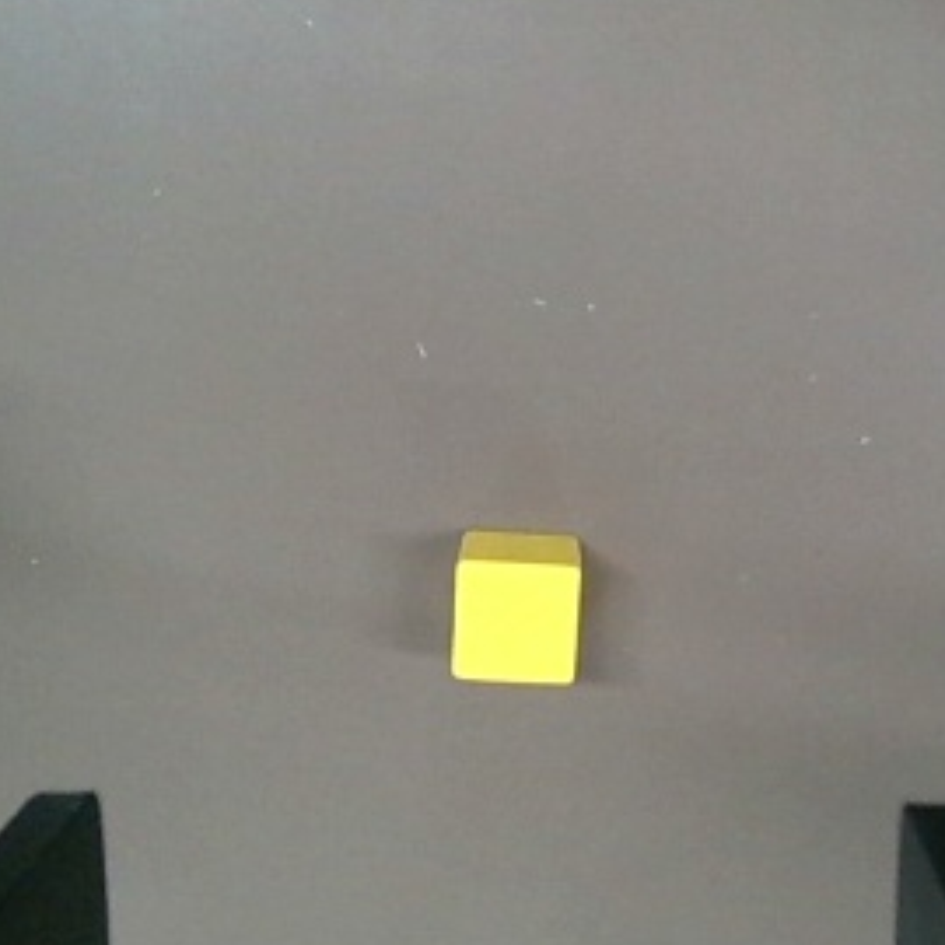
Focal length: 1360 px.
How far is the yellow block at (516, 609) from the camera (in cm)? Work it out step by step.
True size ≈ 6.0 cm
Edge pixels: (513, 679), (521, 532)
Apparent size = √((521 - 513)² + (679 - 532)²) = 147 px
Depth = focal length × true size / apparent size = 1360 × 6.0 / 147 = 55.5 cm
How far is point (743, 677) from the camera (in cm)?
59.2
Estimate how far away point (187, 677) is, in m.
0.59
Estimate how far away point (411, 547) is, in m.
0.58
